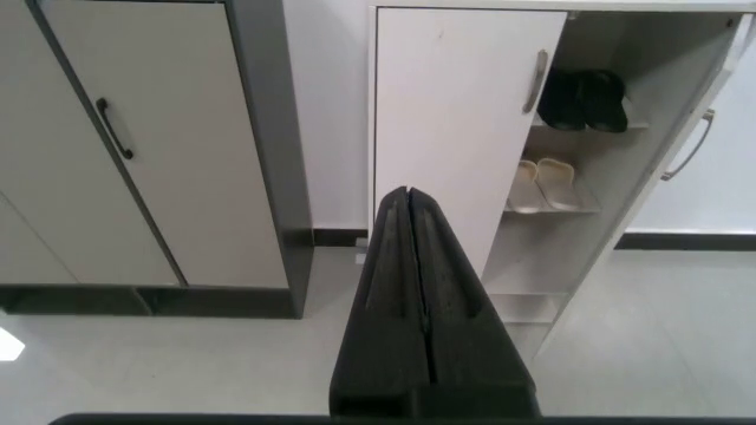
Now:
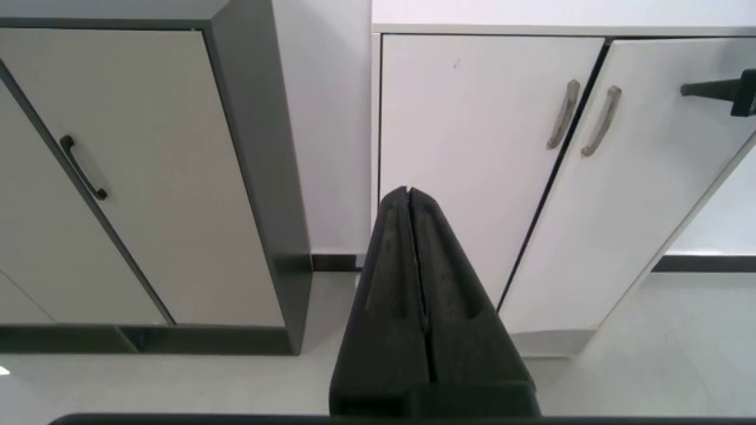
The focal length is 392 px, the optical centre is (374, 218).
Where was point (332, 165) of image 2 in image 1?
[333, 142]
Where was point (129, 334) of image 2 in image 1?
[144, 295]
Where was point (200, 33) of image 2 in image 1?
[222, 5]
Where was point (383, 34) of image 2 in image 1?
[378, 7]
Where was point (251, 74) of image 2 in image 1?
[263, 48]
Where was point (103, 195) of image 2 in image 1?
[129, 155]
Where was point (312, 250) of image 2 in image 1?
[314, 225]
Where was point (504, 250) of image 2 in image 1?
[488, 213]
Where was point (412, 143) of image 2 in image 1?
[404, 107]
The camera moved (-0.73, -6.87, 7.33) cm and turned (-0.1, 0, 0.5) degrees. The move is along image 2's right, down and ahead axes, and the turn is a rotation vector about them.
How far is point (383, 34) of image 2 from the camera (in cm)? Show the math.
Same point in image 1: (378, 7)
Lens distortion: small
Corrected for the turn = (378, 7) rotated by (0.1, 0, -0.5) degrees = (376, 6)
Disparity in y = 6 − 34 = -28 px
Pixels from centre = 6 − 218 = -212 px
Depth = (focal length × move down − pixels from centre × move ahead) ÷ disparity = (392 × (-6.87) − (-212) × 7.33) ÷ (-28) = (-2693.04 − (-1553.96)) ÷ (-28) = -1139.08 ÷ (-28) = 40.7 cm
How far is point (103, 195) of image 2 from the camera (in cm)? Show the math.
Same point in image 1: (129, 155)
Lens distortion: small
Corrected for the turn = (129, 155) rotated by (0.1, 0, -0.5) degrees = (128, 156)
Disparity in y = 156 − 195 = -39 px
Pixels from centre = 156 − 218 = -62 px
Depth = (focal length × move down − pixels from centre × move ahead) ÷ disparity = (392 × (-6.87) − (-62) × 7.33) ÷ (-39) = (-2693.04 − (-454.46)) ÷ (-39) = -2238.58 ÷ (-39) = 57.4 cm
